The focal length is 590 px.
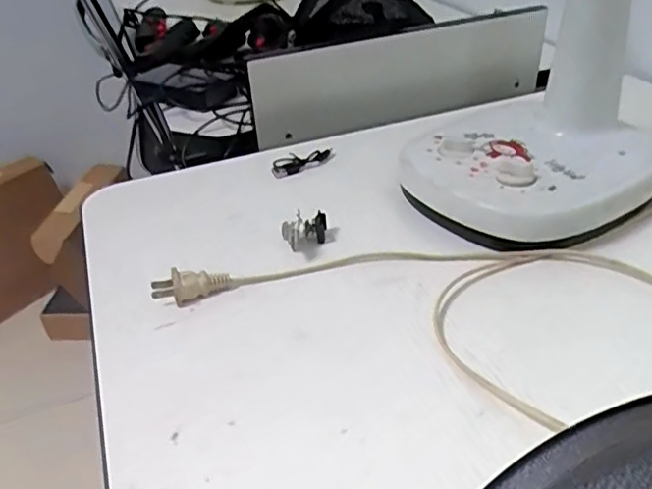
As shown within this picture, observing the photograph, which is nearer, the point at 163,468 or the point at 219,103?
the point at 163,468

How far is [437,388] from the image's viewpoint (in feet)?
1.154

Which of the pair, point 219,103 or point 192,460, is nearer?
point 192,460

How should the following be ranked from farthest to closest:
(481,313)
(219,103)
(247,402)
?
(219,103)
(481,313)
(247,402)

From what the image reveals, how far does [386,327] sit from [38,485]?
121.4 cm

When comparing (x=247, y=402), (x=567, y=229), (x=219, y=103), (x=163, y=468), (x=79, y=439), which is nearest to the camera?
(x=163, y=468)

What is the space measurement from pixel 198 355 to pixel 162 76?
502 millimetres

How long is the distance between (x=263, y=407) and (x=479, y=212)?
0.225m

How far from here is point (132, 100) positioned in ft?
2.875

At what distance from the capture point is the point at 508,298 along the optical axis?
41.9cm

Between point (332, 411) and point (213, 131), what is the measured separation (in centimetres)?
42.8

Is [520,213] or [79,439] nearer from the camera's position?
[520,213]

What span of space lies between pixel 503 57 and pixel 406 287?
0.458m

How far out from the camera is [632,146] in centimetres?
50.5

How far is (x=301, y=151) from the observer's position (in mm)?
609

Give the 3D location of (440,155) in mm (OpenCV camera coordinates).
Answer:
(97, -76, 503)

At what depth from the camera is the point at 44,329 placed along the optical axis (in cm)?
139.7

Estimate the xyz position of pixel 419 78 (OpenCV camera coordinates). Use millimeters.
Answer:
(118, -210, 744)

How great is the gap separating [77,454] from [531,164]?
3.929 ft

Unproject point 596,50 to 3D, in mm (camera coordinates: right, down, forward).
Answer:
(223, -160, 488)

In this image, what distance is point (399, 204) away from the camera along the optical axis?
22.67 inches

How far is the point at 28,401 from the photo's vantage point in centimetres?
129.2

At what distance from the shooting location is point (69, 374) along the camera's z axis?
1333 mm
